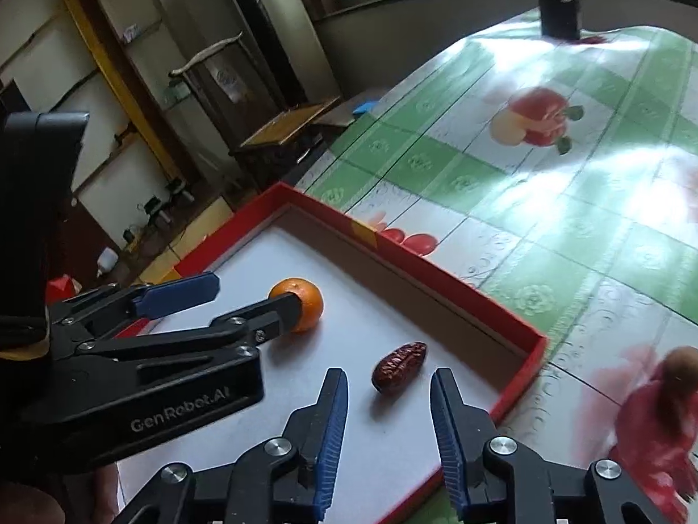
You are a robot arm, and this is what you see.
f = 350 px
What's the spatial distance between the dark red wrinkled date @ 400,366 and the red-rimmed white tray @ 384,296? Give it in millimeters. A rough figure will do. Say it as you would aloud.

Fifty-nine millimetres.

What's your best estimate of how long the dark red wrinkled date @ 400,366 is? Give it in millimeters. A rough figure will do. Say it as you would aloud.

Thirty-one millimetres.

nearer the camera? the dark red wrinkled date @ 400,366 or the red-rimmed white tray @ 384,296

The dark red wrinkled date.

